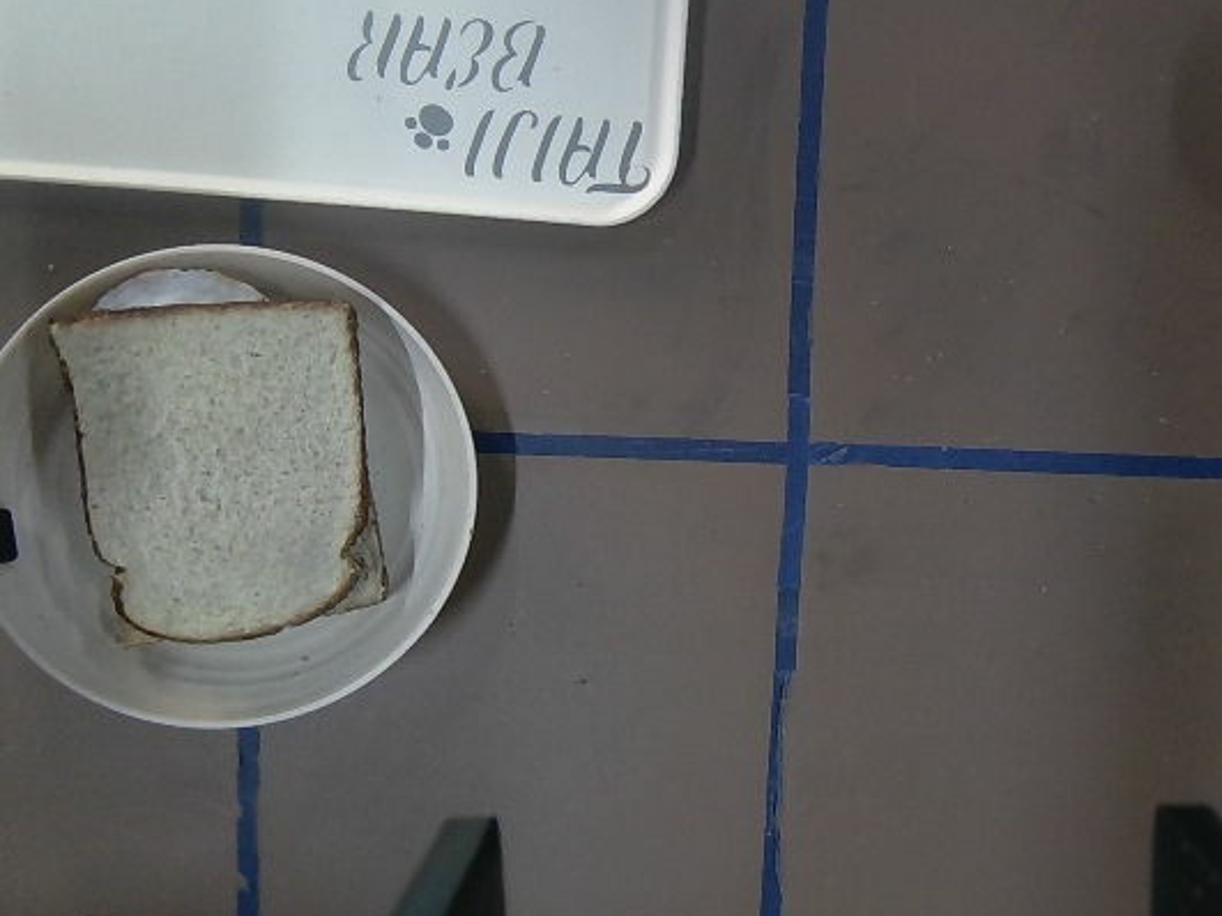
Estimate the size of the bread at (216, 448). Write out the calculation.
Real size ≈ 14.0 cm
Edge pixels: (201, 304), (236, 638)
Size in the image = sqrt((236 - 201)^2 + (638 - 304)^2) = 336 px
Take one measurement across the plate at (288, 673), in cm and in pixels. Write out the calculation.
Real size ≈ 20.6 cm
Edge pixels: (238, 247), (238, 726)
Size in the image = 726 - 247 = 479 px
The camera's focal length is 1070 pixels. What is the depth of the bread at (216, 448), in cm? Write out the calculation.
Distance = focal length * real size / size in the image = 1070 * 14.0 / 336 = 44.6 cm
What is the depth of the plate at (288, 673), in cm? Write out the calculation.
Distance = focal length * real size / size in the image = 1070 * 20.6 / 479 = 46.0 cm
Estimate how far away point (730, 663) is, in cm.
49.5
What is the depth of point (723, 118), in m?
0.47
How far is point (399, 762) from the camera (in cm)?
49.4
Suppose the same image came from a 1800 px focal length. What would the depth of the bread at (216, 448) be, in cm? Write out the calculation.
Distance = focal length * real size / size in the image = 1800 * 14.0 / 336 = 75.0 cm
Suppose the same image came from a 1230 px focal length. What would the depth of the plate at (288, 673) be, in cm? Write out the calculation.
Distance = focal length * real size / size in the image = 1230 * 20.6 / 479 = 52.9 cm
